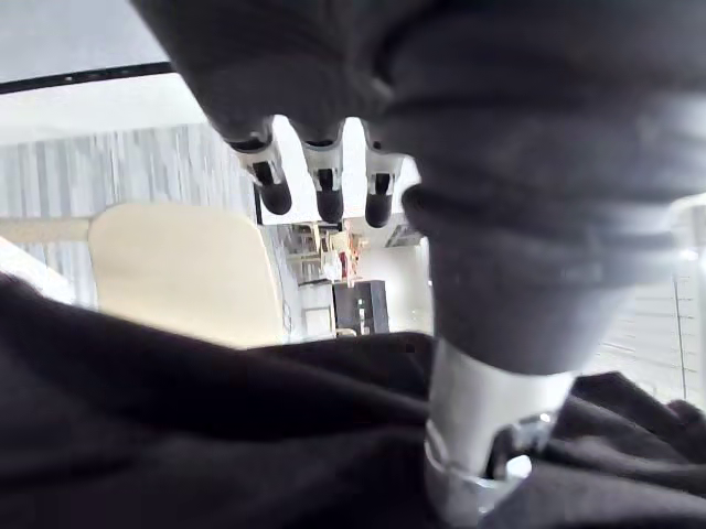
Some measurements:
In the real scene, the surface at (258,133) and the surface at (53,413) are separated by 10.0 centimetres, point to point.
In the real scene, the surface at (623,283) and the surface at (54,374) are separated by 14.7 centimetres, point to point.
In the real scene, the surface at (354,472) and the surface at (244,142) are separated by 10.8 centimetres, point to point.
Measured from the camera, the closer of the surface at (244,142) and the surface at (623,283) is the surface at (623,283).
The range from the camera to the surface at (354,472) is 8.2 centimetres.
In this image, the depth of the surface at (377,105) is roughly 5.6 centimetres.
